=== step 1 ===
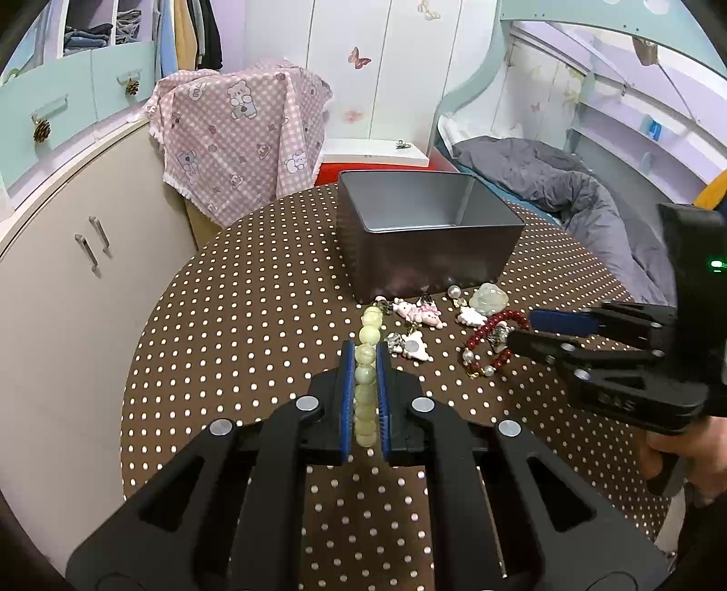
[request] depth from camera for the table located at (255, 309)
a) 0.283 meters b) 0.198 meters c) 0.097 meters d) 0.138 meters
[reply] b
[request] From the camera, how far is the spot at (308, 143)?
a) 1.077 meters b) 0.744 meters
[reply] a
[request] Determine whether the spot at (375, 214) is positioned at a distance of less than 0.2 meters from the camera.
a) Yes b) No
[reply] b
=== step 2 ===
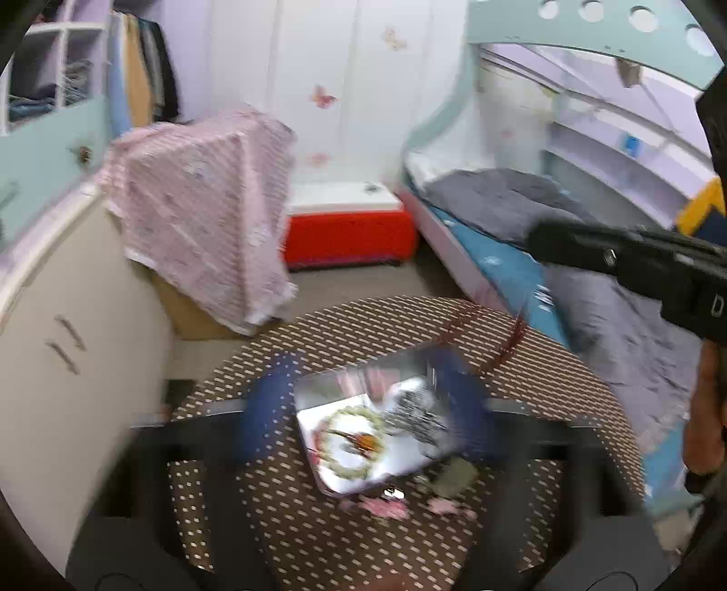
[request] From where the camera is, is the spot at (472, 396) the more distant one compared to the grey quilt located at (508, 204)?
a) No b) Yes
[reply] a
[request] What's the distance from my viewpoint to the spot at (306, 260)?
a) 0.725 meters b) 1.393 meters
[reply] b
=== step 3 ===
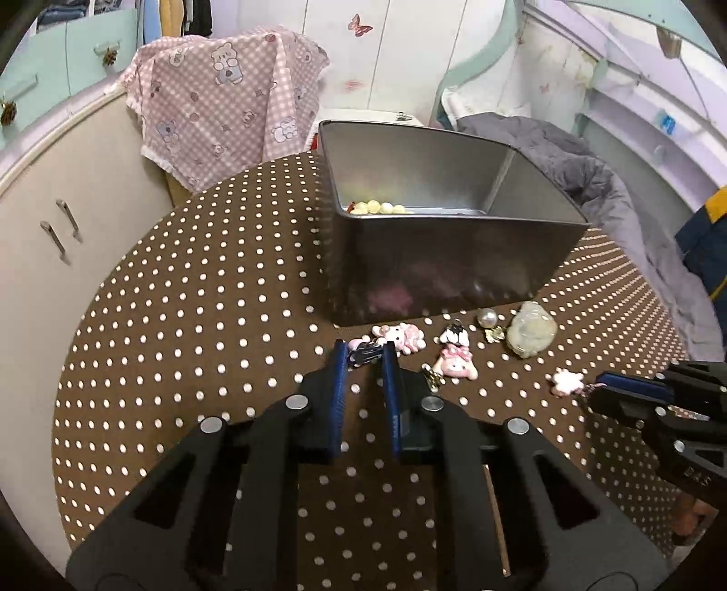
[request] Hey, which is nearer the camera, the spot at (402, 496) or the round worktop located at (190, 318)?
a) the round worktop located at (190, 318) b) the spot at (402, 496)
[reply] b
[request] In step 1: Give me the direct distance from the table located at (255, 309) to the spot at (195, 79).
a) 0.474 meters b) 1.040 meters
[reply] b
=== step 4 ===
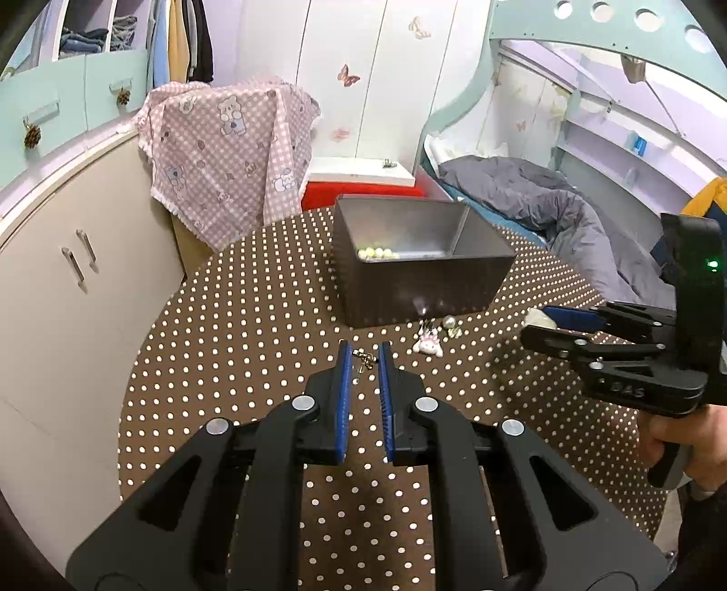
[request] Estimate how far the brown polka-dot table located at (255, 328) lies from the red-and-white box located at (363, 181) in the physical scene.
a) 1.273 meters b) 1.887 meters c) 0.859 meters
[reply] a
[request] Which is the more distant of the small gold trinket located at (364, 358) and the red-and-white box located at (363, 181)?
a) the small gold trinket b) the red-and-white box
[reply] b
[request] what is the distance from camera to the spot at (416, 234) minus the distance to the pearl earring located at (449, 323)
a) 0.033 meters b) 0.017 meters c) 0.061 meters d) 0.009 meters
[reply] c
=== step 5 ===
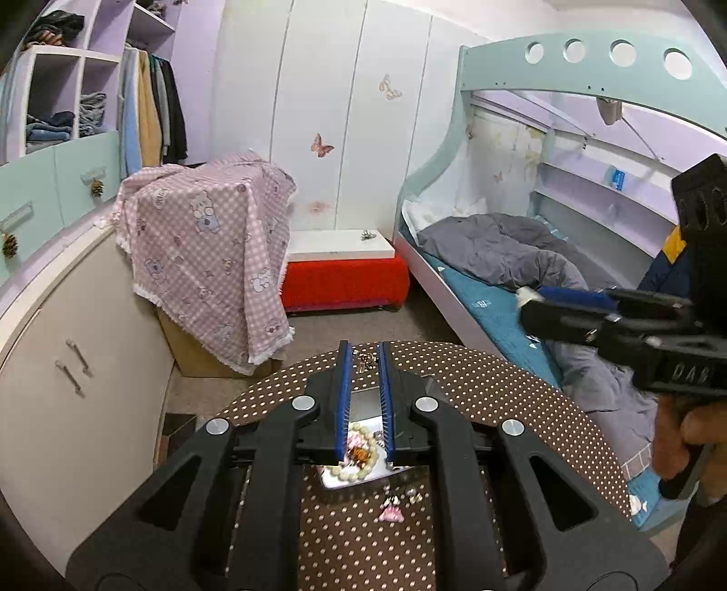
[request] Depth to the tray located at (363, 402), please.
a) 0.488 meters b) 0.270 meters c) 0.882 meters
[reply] b
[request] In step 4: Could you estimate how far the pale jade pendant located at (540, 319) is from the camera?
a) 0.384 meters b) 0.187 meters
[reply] b
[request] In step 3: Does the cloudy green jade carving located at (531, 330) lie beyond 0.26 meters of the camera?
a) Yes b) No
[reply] b
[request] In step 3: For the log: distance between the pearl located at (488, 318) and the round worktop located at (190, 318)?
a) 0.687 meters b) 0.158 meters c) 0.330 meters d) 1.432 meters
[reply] b
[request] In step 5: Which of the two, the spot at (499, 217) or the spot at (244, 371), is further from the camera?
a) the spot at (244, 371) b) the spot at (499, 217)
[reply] b
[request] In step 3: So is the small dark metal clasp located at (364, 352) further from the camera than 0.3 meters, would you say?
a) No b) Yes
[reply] a
